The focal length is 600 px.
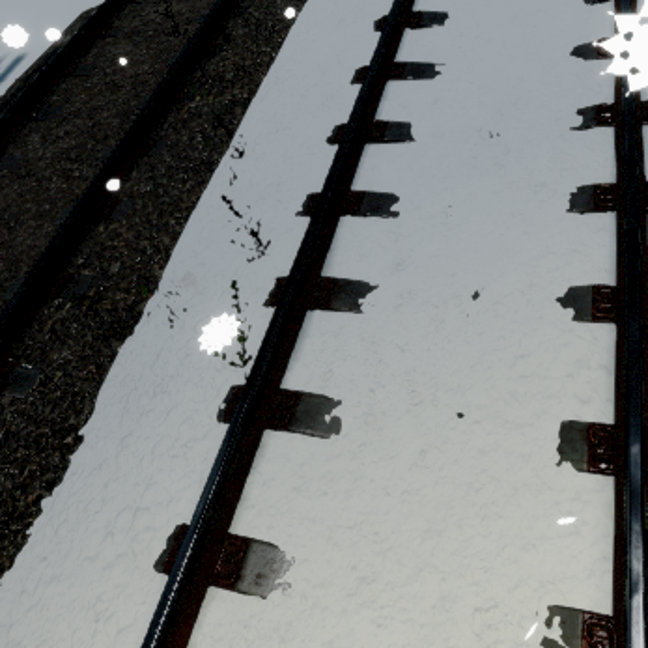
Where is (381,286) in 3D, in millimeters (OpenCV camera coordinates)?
(399, -266, 3951)

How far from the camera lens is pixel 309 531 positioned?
11.0ft

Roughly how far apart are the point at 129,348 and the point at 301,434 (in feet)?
5.65

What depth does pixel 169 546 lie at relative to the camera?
11.8 ft

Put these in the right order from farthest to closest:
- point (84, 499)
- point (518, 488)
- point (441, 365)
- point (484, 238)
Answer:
point (84, 499)
point (484, 238)
point (441, 365)
point (518, 488)

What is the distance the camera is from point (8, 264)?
18.8 feet

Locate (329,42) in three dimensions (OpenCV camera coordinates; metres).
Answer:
(0.06, -2.90, 5.76)

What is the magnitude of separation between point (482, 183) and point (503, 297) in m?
0.97

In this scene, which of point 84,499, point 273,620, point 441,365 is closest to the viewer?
point 273,620

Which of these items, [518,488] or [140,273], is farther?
[140,273]

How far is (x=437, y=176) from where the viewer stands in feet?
13.9

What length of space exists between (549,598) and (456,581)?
1.38ft

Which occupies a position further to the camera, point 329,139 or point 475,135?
point 329,139

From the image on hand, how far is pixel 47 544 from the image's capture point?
4.04 m

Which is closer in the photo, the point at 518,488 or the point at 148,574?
the point at 518,488

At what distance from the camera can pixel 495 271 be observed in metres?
3.67

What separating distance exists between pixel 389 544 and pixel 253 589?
710 mm

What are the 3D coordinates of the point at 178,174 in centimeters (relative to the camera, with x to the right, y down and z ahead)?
(-133, -142, 561)

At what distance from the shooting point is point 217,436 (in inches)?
151

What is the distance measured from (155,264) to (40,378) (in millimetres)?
1230

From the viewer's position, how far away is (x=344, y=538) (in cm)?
326

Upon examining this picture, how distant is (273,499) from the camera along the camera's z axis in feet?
11.6

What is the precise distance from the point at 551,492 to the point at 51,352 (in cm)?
372
